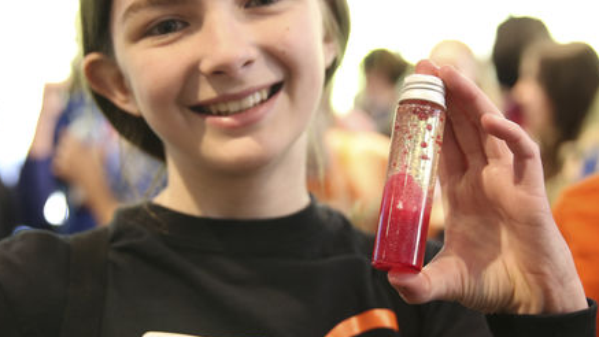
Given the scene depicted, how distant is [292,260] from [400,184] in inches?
11.5

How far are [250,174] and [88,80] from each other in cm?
28

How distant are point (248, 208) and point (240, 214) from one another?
0.5 inches

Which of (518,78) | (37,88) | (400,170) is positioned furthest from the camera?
(37,88)

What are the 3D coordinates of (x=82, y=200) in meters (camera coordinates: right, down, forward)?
(-0.69, 0.10, 2.76)

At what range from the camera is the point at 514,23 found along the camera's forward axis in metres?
3.33

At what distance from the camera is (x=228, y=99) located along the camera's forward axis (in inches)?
40.4

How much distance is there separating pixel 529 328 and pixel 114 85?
24.9 inches

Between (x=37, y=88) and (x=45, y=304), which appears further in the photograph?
(x=37, y=88)

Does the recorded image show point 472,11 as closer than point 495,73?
No

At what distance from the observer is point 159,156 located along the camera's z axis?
1.28 metres

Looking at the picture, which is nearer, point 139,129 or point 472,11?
point 139,129

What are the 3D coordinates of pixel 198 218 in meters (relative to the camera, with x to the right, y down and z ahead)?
(-0.13, 0.06, 1.10)

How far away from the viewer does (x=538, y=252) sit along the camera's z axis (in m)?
0.89

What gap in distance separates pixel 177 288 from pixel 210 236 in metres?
0.08

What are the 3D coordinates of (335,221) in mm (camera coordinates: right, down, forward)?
(48, 71, 1161)

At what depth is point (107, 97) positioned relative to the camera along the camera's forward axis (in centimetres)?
121

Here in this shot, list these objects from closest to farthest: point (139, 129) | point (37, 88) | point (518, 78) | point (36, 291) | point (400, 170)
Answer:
1. point (400, 170)
2. point (36, 291)
3. point (139, 129)
4. point (518, 78)
5. point (37, 88)

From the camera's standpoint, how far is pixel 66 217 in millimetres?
3165

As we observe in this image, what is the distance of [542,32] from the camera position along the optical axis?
10.8 ft

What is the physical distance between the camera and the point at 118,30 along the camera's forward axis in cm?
110

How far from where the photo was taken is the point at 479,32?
20.5ft

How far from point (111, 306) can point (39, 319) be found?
0.28ft
